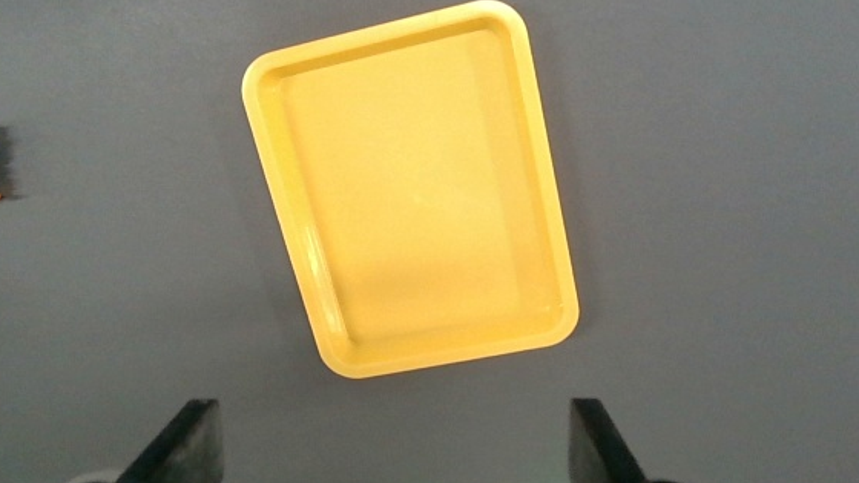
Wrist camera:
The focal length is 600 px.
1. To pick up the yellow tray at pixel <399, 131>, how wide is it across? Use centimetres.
Best guess: 26.4 centimetres.
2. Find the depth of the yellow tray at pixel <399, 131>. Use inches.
It's 22.5 inches away.
